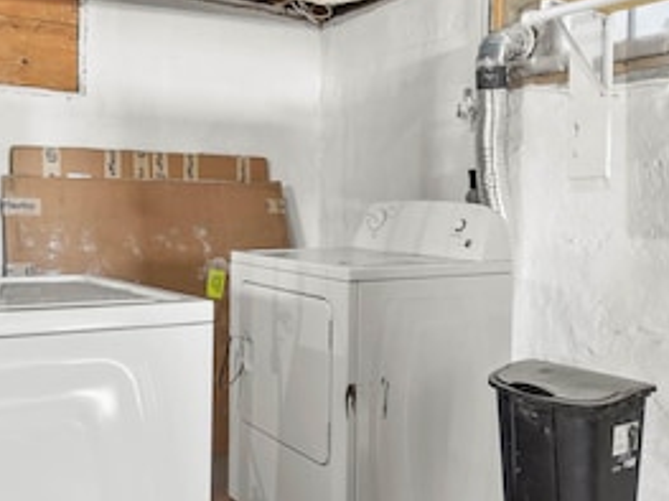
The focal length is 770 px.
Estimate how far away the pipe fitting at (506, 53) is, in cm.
276.8
